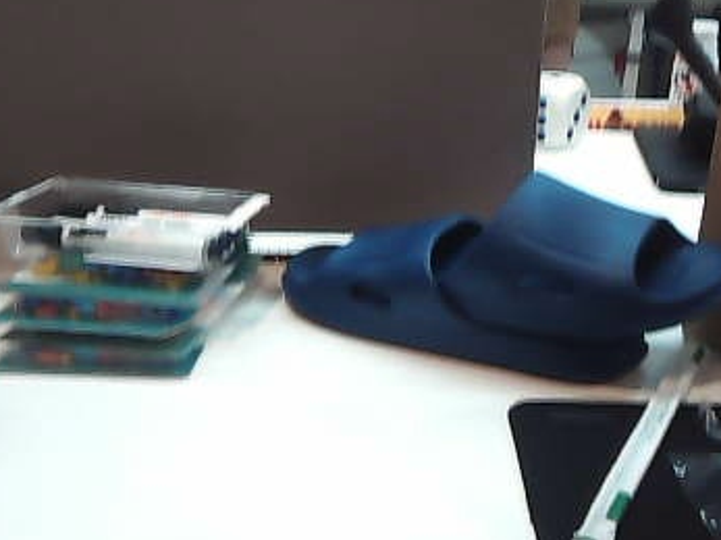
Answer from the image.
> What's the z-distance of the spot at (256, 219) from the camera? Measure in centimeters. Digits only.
80.7
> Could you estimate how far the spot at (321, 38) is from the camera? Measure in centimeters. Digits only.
74.8
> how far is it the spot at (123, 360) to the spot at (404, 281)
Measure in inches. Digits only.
7.5
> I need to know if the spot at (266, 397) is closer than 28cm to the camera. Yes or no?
No.
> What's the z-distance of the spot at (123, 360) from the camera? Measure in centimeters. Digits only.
62.0
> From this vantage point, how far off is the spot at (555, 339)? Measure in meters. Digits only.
0.598
